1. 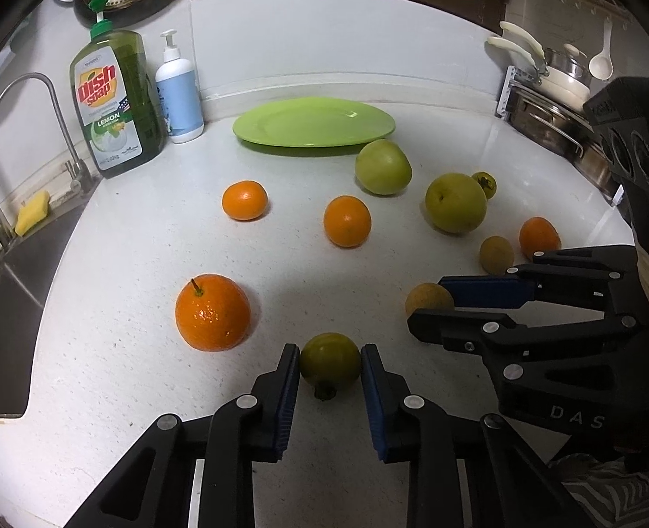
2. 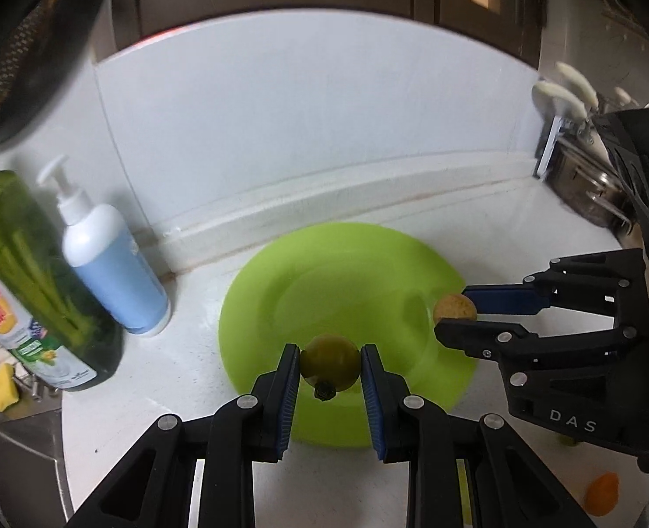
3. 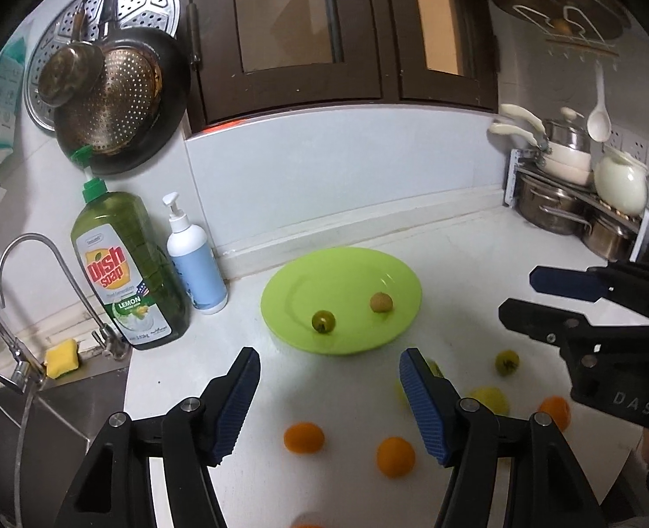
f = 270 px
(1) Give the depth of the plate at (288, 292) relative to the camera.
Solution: Approx. 390 mm.
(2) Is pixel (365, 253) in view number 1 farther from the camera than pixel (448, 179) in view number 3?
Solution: Nope.
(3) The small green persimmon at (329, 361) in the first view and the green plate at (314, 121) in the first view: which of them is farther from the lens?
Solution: The green plate.
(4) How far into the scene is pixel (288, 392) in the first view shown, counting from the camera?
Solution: Approx. 85 mm.
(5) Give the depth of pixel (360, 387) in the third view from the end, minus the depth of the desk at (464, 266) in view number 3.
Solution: -291 mm.
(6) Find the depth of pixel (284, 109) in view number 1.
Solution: Approx. 382 mm.
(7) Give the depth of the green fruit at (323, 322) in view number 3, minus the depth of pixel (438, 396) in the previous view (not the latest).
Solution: 149 mm.
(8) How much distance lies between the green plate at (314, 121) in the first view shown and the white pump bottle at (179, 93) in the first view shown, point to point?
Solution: Approx. 206 mm.
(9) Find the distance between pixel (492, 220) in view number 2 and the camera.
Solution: Approx. 334 mm.
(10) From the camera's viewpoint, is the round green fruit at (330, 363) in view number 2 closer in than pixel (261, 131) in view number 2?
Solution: Yep.
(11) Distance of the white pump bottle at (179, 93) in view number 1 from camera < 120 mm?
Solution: Nope.
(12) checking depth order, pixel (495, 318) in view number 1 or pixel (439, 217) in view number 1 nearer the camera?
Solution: Pixel (495, 318) in view number 1.
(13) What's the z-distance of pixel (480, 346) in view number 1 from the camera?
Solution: Approx. 90 mm.
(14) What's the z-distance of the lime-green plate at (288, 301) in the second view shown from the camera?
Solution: Approx. 240 mm.
